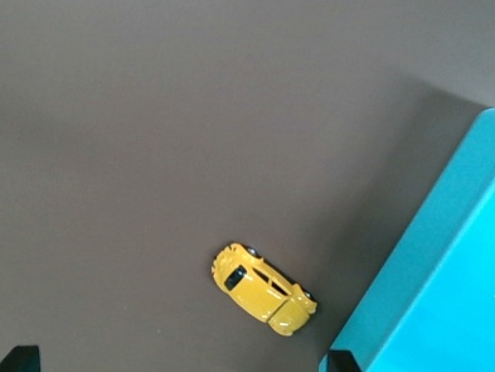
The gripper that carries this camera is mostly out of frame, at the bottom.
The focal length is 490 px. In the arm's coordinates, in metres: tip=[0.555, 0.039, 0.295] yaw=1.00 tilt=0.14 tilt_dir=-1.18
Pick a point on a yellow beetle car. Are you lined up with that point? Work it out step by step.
Yellow beetle car: pixel (257, 286)
Where the gripper would land: (231, 172)
Gap right in the picture ≈ 0.025 m
Gap up in the picture ≈ -0.099 m
Picture right, in the arm's axes = (cos(yaw), sin(yaw)) = (cos(1.00), sin(1.00)) = (0.540, 0.841)
Picture up, in the arm's axes = (-sin(yaw), cos(yaw)) = (-0.841, 0.540)
Move = gap right × picture right + gap up × picture up = 0.025 × (0.540, 0.841) + (-0.099) × (-0.841, 0.540) = (0.097, -0.032) m
New position = tip + move = (0.555, 0.039) + (0.097, -0.032) = (0.652, 0.007) m
Distance to move = √(0.097² + (-0.032)²) = 0.102 m
Lined up (within 0.02 m)? 0.102 ≥ 0.02, so no
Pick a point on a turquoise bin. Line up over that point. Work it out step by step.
Turquoise bin: pixel (484, 331)
Where the gripper would land: (231, 172)
Gap right in the picture ≈ 0.245 m
Gap up in the picture ≈ -0.156 m
Picture right, in the arm's axes = (cos(yaw), sin(yaw)) = (cos(1.00), sin(1.00)) = (0.540, 0.841)
Picture up, in the arm's axes = (-sin(yaw), cos(yaw)) = (-0.841, 0.540)
Move = gap right × picture right + gap up × picture up = 0.245 × (0.540, 0.841) + (-0.156) × (-0.841, 0.540) = (0.263, 0.122) m
New position = tip + move = (0.555, 0.039) + (0.263, 0.122) = (0.818, 0.161) m
Distance to move = √(0.263² + 0.122²) = 0.290 m
Already lined up (within 0.02 m)? 0.290 ≥ 0.02, so no
